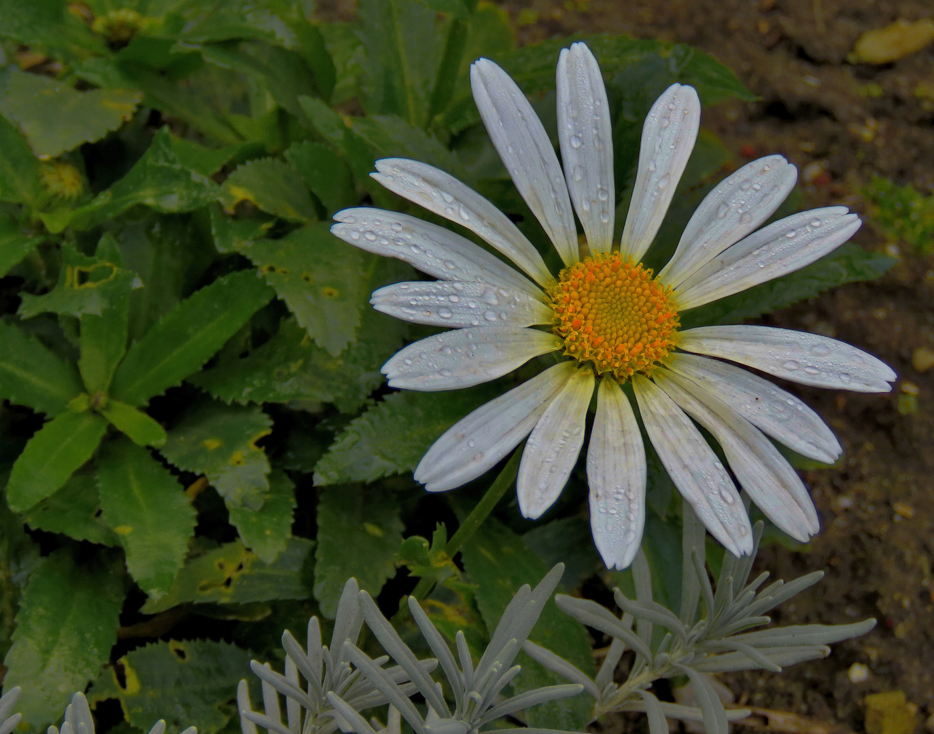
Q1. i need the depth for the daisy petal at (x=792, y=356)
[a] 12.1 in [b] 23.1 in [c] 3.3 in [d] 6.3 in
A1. [d]

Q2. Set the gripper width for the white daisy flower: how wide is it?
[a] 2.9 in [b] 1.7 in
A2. [a]

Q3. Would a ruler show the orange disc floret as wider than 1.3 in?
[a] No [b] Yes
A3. [a]

